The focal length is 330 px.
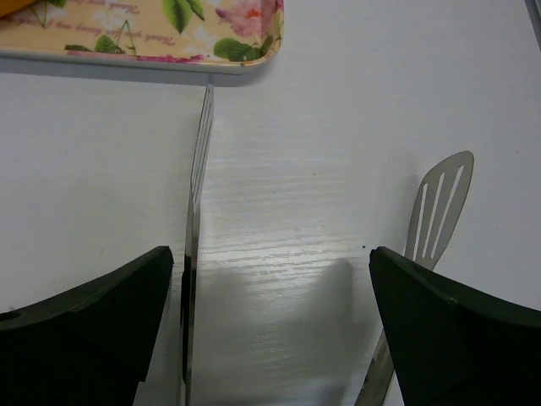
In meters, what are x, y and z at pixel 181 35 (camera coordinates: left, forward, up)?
(0.052, 0.179, 0.093)

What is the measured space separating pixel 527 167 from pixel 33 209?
0.884 feet

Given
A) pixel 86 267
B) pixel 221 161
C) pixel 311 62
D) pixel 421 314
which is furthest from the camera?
pixel 311 62

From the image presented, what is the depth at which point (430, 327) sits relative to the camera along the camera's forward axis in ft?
0.308

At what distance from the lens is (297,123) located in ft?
0.592

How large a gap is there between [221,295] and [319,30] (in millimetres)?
162

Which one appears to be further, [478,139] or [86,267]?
[478,139]

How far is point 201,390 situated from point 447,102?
207mm

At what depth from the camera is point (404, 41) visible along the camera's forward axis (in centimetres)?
20.8

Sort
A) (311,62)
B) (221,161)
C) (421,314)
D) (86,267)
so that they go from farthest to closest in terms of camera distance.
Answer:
1. (311,62)
2. (221,161)
3. (86,267)
4. (421,314)

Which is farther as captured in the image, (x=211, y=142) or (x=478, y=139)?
(x=478, y=139)

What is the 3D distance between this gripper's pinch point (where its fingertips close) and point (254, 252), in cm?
1.3

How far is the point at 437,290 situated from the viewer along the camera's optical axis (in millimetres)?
94

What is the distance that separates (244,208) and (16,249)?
0.329 feet

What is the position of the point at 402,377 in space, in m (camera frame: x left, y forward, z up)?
(-0.044, 0.115, -0.059)

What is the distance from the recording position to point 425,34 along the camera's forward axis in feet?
0.700

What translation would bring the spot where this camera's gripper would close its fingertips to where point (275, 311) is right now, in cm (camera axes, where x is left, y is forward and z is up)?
(-0.2, 0.6, -2.7)

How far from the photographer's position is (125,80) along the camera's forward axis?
0.169 m

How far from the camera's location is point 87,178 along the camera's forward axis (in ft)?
0.504

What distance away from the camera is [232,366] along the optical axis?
14.5cm

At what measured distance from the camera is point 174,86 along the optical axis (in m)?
0.173

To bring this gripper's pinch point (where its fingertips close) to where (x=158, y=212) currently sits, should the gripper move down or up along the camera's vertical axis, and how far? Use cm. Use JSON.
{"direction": "up", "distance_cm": 1.9}

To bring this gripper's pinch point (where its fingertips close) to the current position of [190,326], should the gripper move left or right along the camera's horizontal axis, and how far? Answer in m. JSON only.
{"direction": "left", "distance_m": 0.035}

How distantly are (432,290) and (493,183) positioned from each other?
0.445ft

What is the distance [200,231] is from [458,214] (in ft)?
0.461

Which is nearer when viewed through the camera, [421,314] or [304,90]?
[421,314]

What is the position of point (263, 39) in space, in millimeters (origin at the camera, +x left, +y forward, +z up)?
(8, 187, 95)
